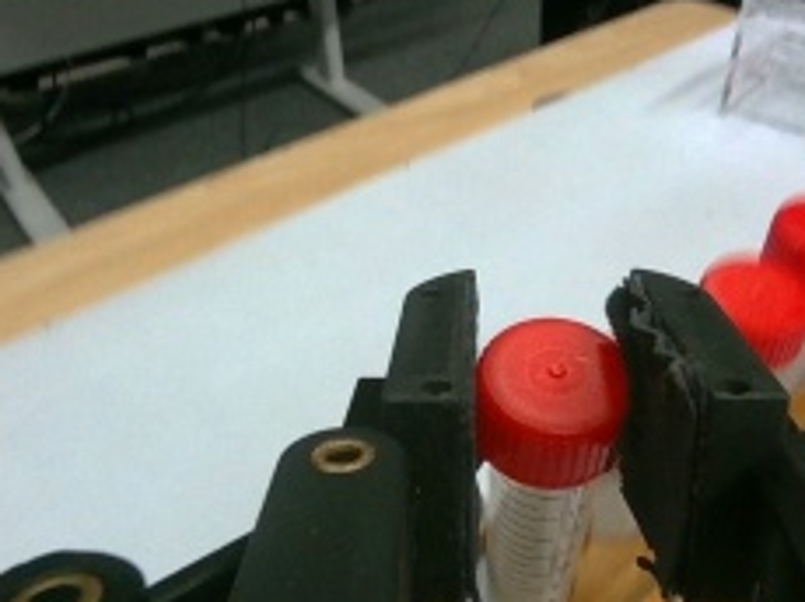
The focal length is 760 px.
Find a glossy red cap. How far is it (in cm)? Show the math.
Location: (761, 292)
Opposite edges: (735, 261), (801, 343)
Apparent span = √((801 − 735)² + (343 − 261)²) = 105 px
Actual span ≈ 1.9 cm
Depth = focal length × actual span / apparent span = 760 × 1.9 / 105 = 13.8 cm
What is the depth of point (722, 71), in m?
0.53
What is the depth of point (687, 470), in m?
0.08
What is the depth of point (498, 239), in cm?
37.7
